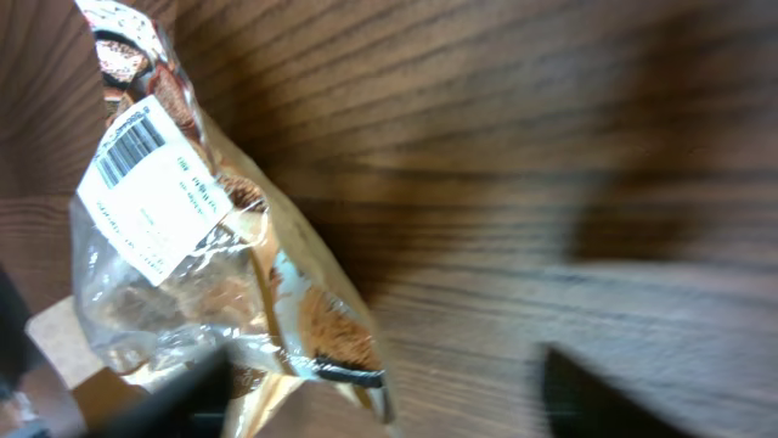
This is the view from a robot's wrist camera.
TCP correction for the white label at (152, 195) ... left: 6.7 cm / up: 3.0 cm
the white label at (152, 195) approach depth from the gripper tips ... 3.2 cm
